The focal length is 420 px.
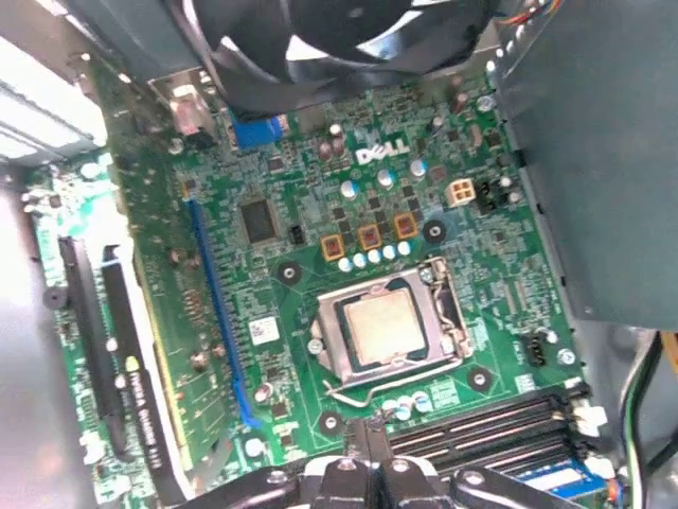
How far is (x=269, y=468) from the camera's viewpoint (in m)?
0.10

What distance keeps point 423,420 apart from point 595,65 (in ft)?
0.54

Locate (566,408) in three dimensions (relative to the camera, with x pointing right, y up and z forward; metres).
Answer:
(0.104, -0.068, 0.189)

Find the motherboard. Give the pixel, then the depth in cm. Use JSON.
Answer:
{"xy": [318, 190], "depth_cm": 21.1}

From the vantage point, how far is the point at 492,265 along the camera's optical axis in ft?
0.68

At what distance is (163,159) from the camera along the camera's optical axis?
18.5 centimetres

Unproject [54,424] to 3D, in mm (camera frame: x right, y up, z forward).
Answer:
(-137, -80, 201)

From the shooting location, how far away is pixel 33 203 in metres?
0.21

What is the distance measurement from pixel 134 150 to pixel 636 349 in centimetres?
24.9

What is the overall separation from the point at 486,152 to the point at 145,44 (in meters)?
0.16

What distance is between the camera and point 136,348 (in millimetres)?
136

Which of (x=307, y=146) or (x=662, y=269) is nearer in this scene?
(x=662, y=269)

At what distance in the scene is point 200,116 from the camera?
191 millimetres

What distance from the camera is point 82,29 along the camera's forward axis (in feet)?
0.46

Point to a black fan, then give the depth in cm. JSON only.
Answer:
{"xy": [318, 44], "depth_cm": 12.7}

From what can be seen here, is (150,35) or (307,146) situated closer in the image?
(150,35)

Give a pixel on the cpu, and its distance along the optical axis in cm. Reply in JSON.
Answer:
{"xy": [384, 322], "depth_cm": 20.0}

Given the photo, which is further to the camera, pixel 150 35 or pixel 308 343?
pixel 308 343

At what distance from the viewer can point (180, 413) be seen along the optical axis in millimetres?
135

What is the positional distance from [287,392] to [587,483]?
13.6cm
